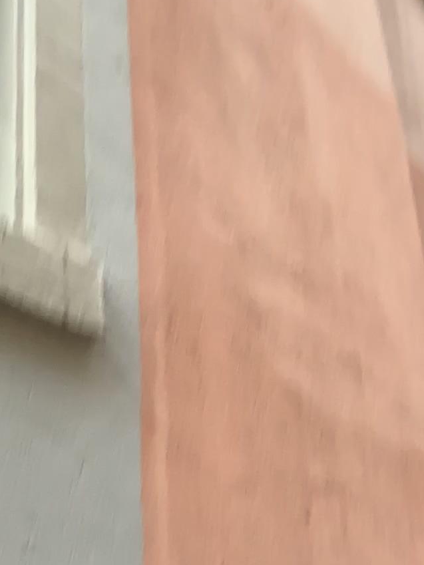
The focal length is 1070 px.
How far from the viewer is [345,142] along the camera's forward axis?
3182 millimetres

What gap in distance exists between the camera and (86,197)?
2.01 metres

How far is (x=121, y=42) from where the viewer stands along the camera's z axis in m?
2.31

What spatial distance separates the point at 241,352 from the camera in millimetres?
2251

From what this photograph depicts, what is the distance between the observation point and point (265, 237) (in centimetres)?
253

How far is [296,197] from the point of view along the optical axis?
8.99ft

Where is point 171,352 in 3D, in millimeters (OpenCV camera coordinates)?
(-78, 133, 2050)

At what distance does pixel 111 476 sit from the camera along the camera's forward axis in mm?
1801

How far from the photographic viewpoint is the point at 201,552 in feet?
6.27

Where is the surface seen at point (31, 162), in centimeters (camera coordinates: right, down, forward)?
(-32, -21, 196)

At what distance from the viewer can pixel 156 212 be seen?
219 centimetres
